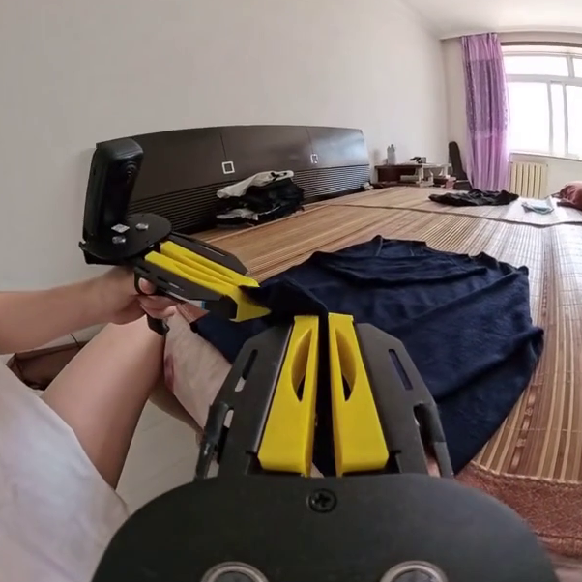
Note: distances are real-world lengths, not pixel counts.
As the crow flies, the spot at (x=158, y=72) to the spot at (x=397, y=130) is 291.9 cm.
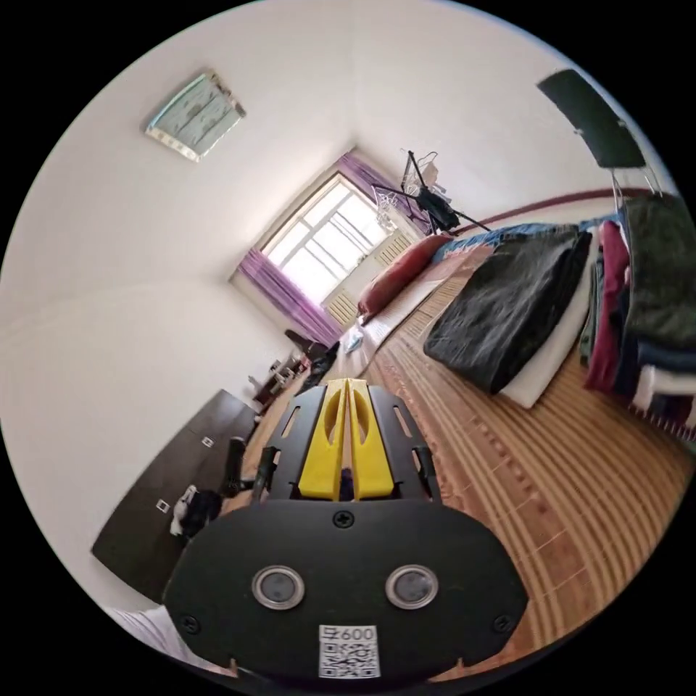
As the crow flies, the spot at (x=238, y=278) to the spot at (x=465, y=207) is 521.0 cm.
